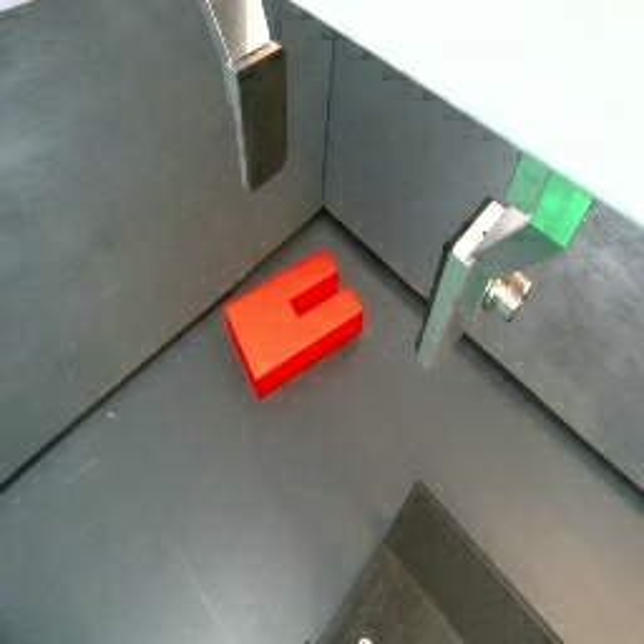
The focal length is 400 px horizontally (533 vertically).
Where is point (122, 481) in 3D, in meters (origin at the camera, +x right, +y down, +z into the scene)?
(-0.140, 0.086, 0.285)

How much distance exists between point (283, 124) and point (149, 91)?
0.212 m

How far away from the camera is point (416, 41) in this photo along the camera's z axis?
0.254 feet

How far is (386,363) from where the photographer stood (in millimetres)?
333

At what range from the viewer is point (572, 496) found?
11.11 inches

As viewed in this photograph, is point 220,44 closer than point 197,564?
Yes

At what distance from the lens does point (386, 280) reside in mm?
375

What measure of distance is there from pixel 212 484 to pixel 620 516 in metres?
0.291

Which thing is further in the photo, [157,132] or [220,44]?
[157,132]

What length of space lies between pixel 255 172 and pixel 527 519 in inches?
10.08

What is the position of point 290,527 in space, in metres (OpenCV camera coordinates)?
(-0.016, 0.105, 0.272)

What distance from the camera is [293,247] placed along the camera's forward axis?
39.3 cm

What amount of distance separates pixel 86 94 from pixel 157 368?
16.7cm

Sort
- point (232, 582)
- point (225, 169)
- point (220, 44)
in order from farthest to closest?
point (225, 169) > point (232, 582) > point (220, 44)

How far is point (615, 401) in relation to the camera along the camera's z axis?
28.3cm

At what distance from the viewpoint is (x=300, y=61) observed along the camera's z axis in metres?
0.386

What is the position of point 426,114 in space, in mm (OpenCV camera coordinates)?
(101, -143, 355)

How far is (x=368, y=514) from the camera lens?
0.905ft

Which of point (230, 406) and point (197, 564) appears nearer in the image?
point (197, 564)

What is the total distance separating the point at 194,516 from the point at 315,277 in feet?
0.562

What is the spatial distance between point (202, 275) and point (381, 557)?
222 millimetres

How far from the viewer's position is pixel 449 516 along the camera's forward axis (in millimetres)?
240

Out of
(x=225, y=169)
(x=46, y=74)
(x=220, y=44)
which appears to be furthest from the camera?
(x=225, y=169)
